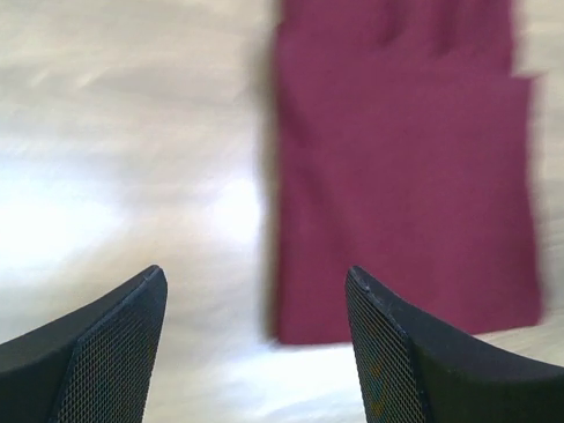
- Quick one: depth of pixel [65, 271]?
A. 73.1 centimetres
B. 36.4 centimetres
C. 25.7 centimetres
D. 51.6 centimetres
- C. 25.7 centimetres
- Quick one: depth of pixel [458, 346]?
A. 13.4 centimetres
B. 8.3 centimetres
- B. 8.3 centimetres
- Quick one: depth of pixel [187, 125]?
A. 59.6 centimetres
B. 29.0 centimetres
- B. 29.0 centimetres
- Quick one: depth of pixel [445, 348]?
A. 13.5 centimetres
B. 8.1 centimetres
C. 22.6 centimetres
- B. 8.1 centimetres
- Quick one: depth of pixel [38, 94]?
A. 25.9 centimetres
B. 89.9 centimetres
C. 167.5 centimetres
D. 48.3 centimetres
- A. 25.9 centimetres
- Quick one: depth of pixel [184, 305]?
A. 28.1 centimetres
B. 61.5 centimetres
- A. 28.1 centimetres
